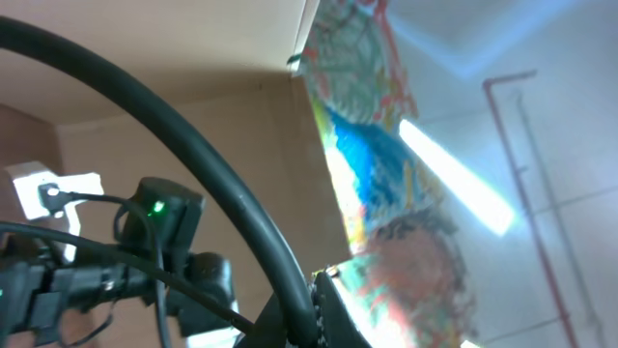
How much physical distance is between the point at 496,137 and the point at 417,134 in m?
0.580

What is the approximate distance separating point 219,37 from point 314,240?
629 mm

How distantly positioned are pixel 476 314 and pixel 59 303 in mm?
2925

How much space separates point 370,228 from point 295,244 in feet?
5.252

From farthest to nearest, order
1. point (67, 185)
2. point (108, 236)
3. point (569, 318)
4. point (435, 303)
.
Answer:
point (435, 303) > point (569, 318) > point (108, 236) > point (67, 185)

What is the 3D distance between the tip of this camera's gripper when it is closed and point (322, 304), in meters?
0.024

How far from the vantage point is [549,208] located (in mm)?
1920

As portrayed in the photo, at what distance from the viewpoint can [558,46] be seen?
1.841 meters

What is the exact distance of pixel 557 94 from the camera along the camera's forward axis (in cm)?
185.4

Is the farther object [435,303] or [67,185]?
[435,303]

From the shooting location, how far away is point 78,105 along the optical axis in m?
0.838

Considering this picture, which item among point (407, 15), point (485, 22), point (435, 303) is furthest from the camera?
point (407, 15)

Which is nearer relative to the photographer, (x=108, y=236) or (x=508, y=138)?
(x=108, y=236)

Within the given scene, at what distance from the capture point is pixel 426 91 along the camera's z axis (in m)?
2.650

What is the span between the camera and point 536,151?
195.8 cm

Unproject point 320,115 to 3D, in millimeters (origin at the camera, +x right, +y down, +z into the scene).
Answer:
(82, -476, 2519)

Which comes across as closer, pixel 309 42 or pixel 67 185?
pixel 67 185

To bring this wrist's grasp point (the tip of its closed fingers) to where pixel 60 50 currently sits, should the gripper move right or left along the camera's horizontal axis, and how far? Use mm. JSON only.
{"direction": "left", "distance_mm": 60}

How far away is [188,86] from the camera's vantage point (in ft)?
2.881

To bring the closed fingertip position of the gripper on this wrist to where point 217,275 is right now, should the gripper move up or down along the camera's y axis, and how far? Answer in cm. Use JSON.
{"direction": "down", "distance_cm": 7.5}

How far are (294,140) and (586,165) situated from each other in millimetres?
1781

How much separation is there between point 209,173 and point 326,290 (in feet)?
0.133

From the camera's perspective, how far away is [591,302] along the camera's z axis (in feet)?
5.923

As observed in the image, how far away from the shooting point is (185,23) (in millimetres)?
606

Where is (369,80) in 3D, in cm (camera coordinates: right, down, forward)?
(49.7, -78.7, 261.8)

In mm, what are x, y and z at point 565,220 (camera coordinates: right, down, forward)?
(1535, 276, 1860)

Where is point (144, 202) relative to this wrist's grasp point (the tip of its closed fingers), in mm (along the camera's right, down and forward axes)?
(-161, -7, 209)
